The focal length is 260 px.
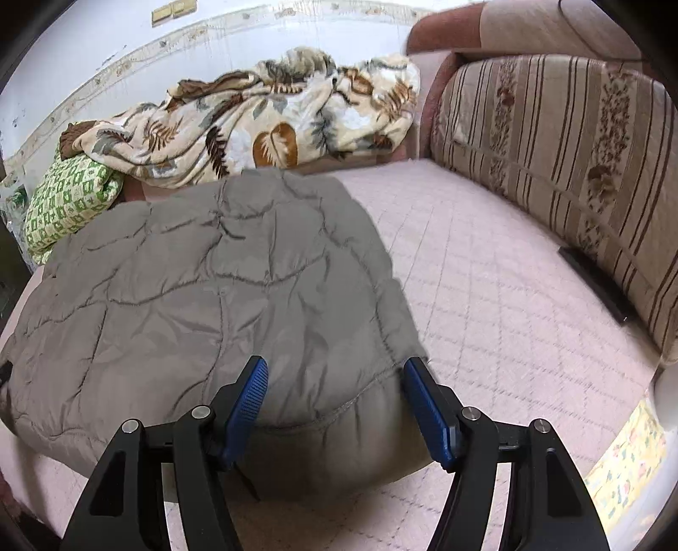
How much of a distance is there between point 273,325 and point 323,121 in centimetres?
53.6

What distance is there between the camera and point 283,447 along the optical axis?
0.317 feet

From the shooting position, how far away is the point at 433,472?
13.5 centimetres

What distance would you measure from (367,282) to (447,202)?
34.9 cm

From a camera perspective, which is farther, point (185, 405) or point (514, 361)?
point (514, 361)

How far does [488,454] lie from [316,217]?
0.204 metres

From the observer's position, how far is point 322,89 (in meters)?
0.505

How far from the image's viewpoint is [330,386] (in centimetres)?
11.2

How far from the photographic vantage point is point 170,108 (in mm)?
499

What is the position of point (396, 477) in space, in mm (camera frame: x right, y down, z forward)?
(32, 94, 106)

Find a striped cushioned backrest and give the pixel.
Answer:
(551, 148)

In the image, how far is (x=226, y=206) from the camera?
220 mm

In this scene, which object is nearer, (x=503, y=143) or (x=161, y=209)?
(x=161, y=209)

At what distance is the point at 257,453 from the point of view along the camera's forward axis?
0.309 feet

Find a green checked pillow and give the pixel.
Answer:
(64,199)

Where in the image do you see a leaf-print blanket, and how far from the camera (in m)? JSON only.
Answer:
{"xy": [263, 123], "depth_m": 0.499}

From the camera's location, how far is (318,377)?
0.114 metres

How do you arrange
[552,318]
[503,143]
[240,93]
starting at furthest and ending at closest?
[240,93] → [503,143] → [552,318]

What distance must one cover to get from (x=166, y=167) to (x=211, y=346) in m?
0.576

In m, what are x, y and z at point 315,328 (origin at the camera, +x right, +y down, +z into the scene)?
(-0.010, 0.019, 0.133)
